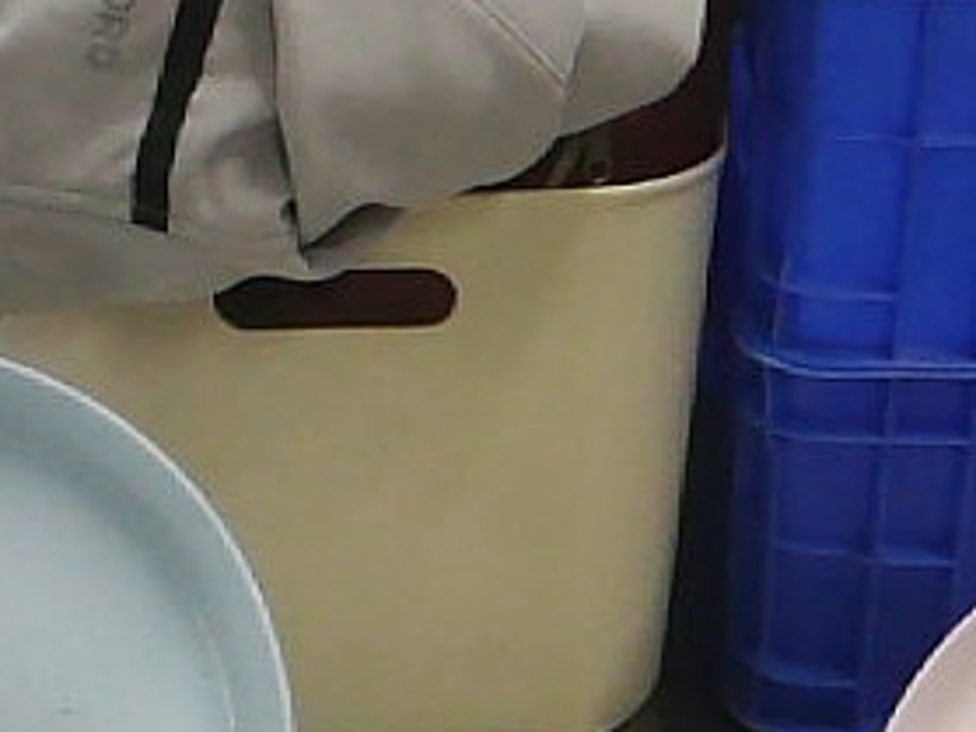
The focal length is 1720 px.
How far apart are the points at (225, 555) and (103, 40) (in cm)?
14.0
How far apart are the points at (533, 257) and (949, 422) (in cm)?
15.7
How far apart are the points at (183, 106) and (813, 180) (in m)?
0.220
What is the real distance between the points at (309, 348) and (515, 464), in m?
0.080
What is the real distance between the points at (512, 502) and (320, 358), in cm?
8.4
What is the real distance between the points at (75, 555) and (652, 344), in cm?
25.0
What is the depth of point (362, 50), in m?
0.430
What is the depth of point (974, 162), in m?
0.547
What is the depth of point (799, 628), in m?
0.633
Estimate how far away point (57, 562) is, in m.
0.364
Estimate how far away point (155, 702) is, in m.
0.358
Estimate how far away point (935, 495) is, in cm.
60.4
